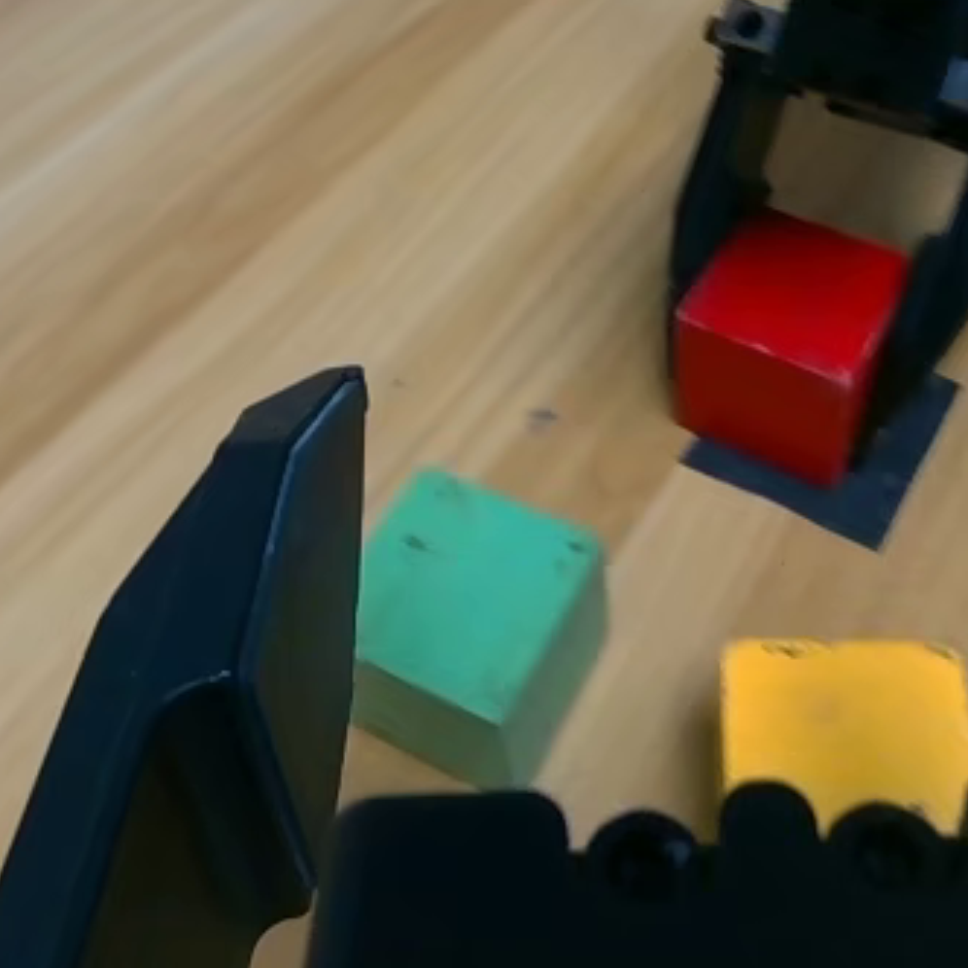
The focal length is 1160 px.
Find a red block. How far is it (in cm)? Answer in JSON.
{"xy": [779, 330], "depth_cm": 24.7}
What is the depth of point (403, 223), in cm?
33.6
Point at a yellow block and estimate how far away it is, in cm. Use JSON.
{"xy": [858, 724], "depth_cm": 18.8}
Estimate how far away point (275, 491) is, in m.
0.09
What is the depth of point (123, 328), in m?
0.31
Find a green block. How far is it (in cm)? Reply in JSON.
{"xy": [482, 610], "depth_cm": 20.5}
